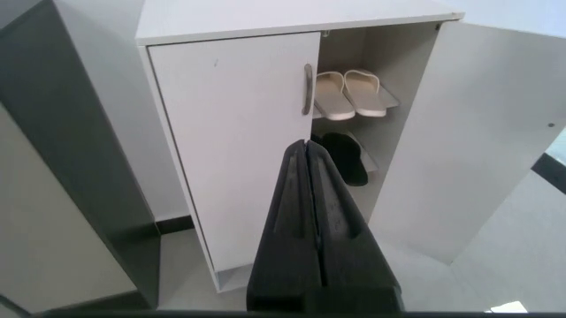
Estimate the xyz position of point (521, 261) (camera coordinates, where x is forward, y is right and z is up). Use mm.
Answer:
(847, 709, -292)

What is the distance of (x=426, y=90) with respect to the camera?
18.99 inches

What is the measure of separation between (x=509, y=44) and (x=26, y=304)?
0.956 m

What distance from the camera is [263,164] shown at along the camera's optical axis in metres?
0.502

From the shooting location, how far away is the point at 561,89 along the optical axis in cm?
39.9

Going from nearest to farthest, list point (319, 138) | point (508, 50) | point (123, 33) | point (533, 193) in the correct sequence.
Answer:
point (508, 50)
point (123, 33)
point (319, 138)
point (533, 193)

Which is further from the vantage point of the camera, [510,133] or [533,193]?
[533,193]

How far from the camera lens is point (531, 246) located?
0.880 metres

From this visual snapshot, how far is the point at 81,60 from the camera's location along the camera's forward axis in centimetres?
54.8

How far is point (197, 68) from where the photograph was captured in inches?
14.59

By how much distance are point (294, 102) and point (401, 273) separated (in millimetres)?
630

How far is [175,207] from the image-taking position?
0.839 metres

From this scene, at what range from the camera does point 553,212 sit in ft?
3.208

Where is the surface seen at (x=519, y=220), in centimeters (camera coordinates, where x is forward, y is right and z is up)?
(94.9, 78.9, -19.2)

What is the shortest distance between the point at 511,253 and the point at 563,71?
0.695 metres

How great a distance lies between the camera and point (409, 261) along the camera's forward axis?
2.733ft

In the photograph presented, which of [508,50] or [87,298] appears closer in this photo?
[508,50]

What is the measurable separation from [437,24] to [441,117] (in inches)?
6.00

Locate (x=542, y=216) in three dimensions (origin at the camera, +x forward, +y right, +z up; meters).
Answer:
(0.964, 0.879, -0.183)

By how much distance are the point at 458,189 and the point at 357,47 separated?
1.221 feet

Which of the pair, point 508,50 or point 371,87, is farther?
point 371,87

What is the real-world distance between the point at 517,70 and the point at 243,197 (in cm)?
47.4

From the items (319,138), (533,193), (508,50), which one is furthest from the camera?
(533,193)
